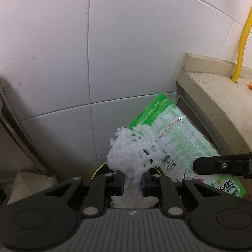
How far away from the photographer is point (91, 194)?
6.7 cm

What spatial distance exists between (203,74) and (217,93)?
7.2cm

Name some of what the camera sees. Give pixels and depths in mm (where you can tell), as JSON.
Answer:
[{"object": "green printed plastic wrapper", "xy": [181, 139], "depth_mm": 147}, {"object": "gold-rimmed round black bin", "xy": [100, 168], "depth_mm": 398}, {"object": "white foam fruit net", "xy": [131, 151]}]

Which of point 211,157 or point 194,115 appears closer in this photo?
point 211,157

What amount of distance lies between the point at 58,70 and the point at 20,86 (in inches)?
2.95

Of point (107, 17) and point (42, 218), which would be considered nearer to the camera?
point (42, 218)

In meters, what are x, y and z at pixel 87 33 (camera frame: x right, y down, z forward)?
(-0.058, -0.138, 0.175)

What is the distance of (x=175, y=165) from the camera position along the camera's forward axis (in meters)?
0.145

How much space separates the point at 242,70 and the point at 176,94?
11.09 inches

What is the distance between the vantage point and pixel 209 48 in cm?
25.7

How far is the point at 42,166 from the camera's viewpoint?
13.58 inches

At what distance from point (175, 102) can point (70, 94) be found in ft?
0.883

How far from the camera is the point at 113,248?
0.111 ft

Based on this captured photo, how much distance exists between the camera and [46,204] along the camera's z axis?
5.3 centimetres

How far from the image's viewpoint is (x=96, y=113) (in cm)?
31.5

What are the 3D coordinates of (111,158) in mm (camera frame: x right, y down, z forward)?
(-12, 27, 118)

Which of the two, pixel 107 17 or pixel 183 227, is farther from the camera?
pixel 107 17

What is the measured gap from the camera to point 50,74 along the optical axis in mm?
203
